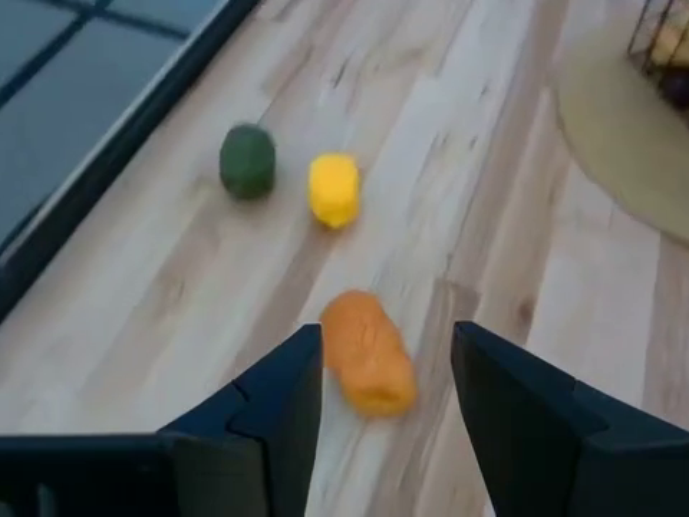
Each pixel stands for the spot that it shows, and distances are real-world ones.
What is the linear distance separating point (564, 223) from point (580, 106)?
15.0 cm

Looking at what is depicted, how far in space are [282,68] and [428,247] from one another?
10.85 inches

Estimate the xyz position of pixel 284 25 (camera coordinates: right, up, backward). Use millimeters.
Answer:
(-72, 281, -560)

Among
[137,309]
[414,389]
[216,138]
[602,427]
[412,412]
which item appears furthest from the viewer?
[216,138]

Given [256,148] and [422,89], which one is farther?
[422,89]

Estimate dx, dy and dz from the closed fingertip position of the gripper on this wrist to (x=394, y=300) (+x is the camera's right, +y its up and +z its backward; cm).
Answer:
(3.1, -1.5, -27.6)

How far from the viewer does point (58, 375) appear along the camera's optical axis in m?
0.362

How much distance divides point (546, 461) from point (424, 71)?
0.512m

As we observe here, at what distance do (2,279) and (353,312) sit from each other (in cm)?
29.2

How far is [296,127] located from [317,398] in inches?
16.59

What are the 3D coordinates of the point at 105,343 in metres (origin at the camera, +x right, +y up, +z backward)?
(-0.194, -0.069, -0.373)

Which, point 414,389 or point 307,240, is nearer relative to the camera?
point 414,389

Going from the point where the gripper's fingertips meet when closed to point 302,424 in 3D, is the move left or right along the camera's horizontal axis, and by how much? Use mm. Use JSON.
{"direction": "left", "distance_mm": 17}

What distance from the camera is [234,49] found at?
0.540m

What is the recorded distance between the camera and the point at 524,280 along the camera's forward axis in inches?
15.38

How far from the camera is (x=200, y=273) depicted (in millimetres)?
401

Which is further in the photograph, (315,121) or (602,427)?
(315,121)

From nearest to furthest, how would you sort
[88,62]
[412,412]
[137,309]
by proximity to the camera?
[412,412] < [137,309] < [88,62]

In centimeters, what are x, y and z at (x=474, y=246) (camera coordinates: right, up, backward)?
(11.4, 1.1, -40.8)

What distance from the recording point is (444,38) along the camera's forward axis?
542mm

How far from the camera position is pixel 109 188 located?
447 millimetres

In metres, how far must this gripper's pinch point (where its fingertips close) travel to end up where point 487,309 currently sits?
0.291

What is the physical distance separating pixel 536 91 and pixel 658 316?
262 millimetres

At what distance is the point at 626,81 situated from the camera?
1.637ft

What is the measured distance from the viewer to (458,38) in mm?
541

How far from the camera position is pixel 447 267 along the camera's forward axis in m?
0.398

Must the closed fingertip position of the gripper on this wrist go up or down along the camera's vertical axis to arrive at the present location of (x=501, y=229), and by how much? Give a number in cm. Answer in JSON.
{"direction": "up", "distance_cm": 4.6}
